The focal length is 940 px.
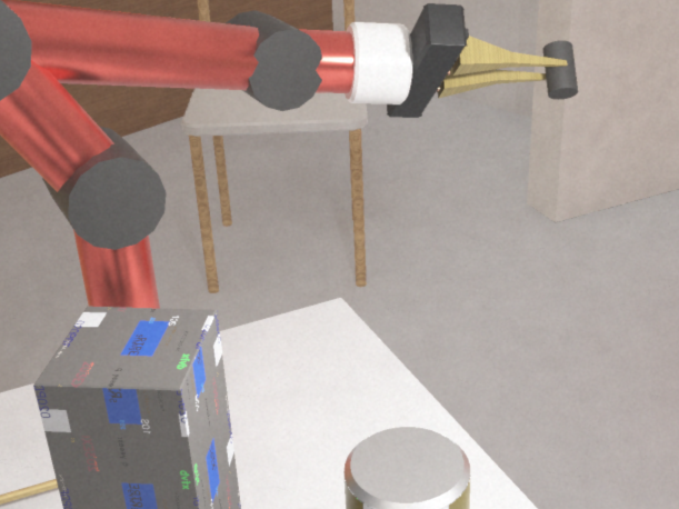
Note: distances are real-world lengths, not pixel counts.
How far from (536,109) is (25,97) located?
7.187 ft

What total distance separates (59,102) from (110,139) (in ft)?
0.17

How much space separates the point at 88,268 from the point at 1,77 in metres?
0.16

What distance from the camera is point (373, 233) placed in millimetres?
2684

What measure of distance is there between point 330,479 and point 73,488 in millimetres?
247

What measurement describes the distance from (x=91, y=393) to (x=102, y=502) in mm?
70

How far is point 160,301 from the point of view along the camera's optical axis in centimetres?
240.7

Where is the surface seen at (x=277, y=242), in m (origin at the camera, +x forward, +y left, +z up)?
(2.661, 0.175, 0.033)

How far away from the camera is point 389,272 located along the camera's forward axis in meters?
2.48

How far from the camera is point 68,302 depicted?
242.2cm

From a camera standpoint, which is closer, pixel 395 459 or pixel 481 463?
pixel 395 459

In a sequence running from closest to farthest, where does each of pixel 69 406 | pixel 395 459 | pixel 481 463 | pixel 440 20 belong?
pixel 69 406, pixel 395 459, pixel 481 463, pixel 440 20

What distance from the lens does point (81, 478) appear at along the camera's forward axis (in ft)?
1.59

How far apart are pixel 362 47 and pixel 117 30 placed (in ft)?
0.71

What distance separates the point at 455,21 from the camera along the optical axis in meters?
0.77

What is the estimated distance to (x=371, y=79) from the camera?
2.625 feet

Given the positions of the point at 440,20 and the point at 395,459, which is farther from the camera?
the point at 440,20

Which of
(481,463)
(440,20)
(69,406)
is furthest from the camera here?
(440,20)

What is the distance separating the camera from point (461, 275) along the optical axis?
2.46 meters

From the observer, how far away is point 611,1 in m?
2.44

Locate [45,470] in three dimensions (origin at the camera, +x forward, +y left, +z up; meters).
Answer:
(0.721, 0.221, -0.163)

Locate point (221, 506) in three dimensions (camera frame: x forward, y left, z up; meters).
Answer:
(0.533, 0.066, -0.142)
